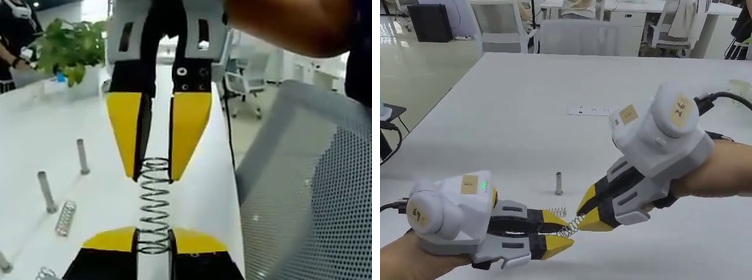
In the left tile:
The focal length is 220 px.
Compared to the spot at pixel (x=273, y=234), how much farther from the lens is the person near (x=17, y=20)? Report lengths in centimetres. 74.6 cm
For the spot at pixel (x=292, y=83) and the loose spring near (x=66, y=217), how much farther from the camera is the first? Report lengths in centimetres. 5.0 cm
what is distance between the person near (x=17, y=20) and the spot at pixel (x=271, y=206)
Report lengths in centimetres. 161.9 cm
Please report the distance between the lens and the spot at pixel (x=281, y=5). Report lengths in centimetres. 23.3 cm
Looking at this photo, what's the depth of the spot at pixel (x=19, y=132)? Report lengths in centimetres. 46.8 cm
